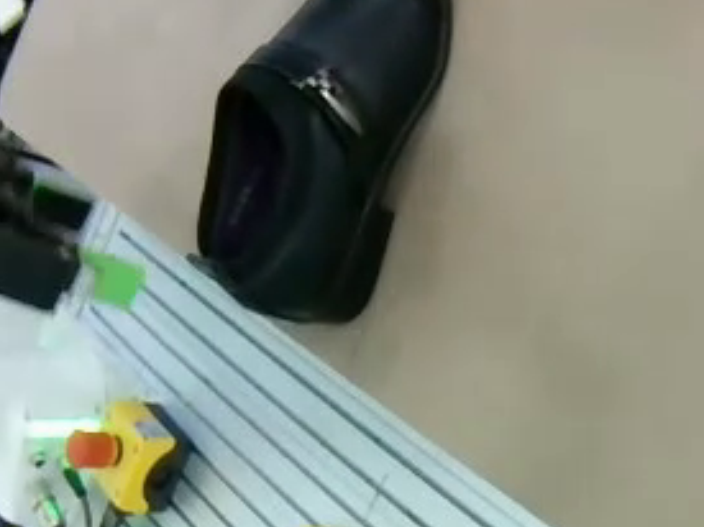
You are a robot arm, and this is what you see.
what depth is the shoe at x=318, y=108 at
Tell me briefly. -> Maybe 490 millimeters.
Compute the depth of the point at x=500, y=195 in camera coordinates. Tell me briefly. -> About 490 millimeters from the camera.
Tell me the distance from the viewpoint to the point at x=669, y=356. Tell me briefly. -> Looks like 407 millimeters.
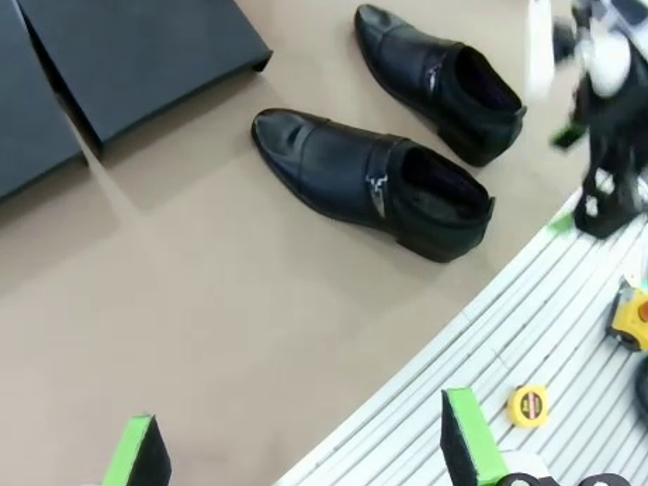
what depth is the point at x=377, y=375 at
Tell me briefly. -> Maybe 506 millimeters.
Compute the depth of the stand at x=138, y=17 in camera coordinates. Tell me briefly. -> About 497 millimeters from the camera.
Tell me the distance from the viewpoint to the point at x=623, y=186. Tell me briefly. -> Looks like 322 millimeters.
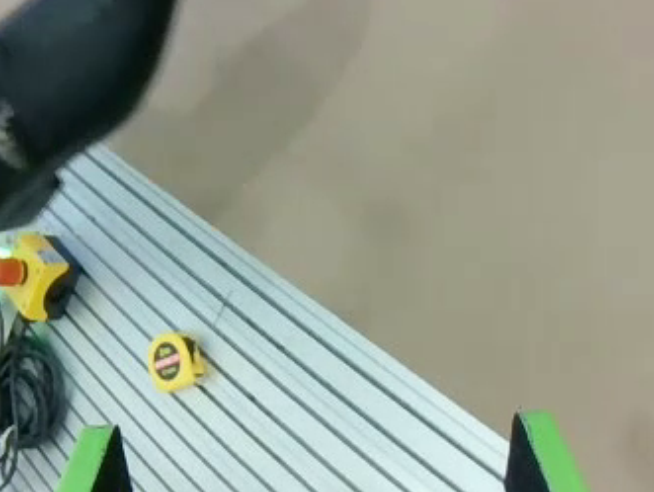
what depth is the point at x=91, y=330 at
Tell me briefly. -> Maybe 811 millimeters.
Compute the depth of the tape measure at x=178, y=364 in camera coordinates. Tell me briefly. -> About 703 millimeters from the camera.
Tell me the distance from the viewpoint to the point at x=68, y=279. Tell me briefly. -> Looks like 819 millimeters.
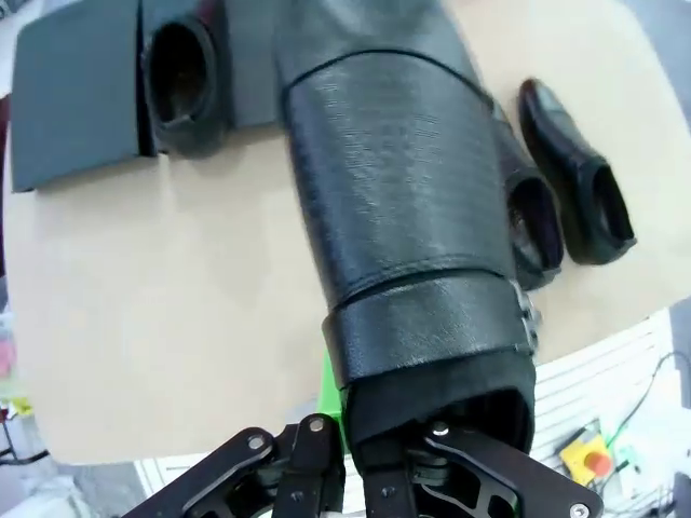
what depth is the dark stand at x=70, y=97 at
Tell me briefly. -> Maybe 369 millimeters.
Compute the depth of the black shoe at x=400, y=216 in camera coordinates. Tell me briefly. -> About 100 millimeters from the camera.
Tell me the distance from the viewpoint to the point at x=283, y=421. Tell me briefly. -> Looks like 437 millimeters.
